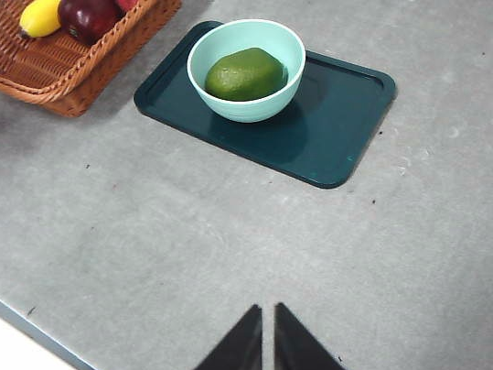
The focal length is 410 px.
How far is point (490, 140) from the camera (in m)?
0.422
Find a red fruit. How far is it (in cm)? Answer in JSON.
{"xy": [87, 18], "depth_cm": 47.2}
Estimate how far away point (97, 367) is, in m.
0.343
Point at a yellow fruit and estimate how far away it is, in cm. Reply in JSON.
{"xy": [37, 22], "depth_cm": 49.4}
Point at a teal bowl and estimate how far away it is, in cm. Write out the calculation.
Location: (237, 36)
Opposite edges: (208, 106), (287, 27)
Size in pixels = sqrt((287 - 208)^2 + (106 - 27)^2) = 112 px
Physical size ≈ 12.1 cm
Depth = focal length * physical size / size in pixels = 410 * 12.1 / 112 = 44.3 cm
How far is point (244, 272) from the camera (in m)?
0.373
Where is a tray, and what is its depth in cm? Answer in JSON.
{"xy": [315, 142], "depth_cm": 43.4}
